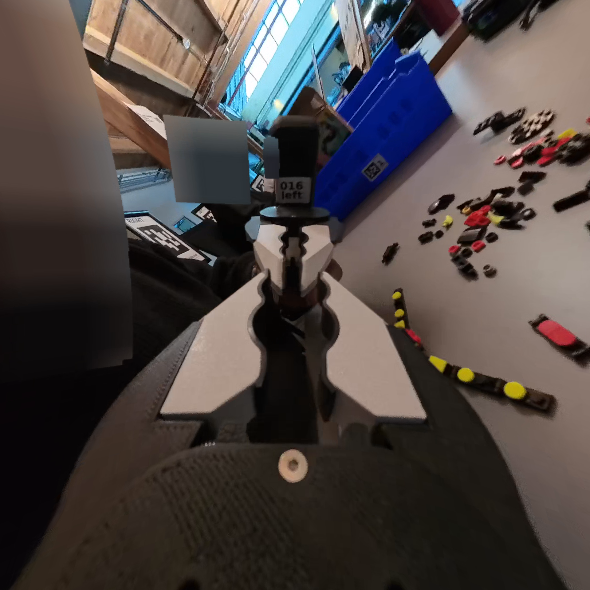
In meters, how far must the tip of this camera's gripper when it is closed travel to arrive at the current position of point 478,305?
0.131

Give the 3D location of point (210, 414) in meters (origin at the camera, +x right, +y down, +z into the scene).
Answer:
(-0.021, 0.030, 0.063)

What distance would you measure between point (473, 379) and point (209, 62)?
6341mm

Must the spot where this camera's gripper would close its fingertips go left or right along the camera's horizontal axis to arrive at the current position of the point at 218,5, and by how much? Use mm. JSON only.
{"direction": "left", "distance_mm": 1303}

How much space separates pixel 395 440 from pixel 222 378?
4.8cm

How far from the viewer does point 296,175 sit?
0.255m

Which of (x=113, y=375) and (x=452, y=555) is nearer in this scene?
(x=452, y=555)

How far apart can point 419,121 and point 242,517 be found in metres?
0.526

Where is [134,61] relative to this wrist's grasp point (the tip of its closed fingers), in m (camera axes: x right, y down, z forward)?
(-2.065, -2.998, 3.038)

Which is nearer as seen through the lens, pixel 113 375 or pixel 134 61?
pixel 113 375

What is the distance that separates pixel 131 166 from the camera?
4.847m

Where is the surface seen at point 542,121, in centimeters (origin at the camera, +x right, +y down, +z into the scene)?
(21.6, -15.1, 21.6)

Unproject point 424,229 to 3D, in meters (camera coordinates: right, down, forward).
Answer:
(0.144, -0.073, 0.276)

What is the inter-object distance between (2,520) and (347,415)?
0.211 metres

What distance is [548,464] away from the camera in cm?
10.4

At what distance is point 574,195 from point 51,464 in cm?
37.9

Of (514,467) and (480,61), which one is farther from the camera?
(480,61)

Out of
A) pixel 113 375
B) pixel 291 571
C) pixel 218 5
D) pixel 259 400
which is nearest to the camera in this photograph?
pixel 291 571

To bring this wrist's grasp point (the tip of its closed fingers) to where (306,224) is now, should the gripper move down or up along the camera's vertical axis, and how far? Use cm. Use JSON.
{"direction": "up", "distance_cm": 5.5}

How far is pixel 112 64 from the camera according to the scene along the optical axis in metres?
3.111

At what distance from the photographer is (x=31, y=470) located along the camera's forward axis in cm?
15.6

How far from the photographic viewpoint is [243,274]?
38.8 cm

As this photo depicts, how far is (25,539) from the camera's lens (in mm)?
136

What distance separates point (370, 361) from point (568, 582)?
0.347ft

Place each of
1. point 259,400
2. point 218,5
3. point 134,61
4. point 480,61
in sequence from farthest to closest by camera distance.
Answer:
point 218,5 → point 134,61 → point 480,61 → point 259,400

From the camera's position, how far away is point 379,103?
1.277ft

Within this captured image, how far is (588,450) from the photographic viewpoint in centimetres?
9.8
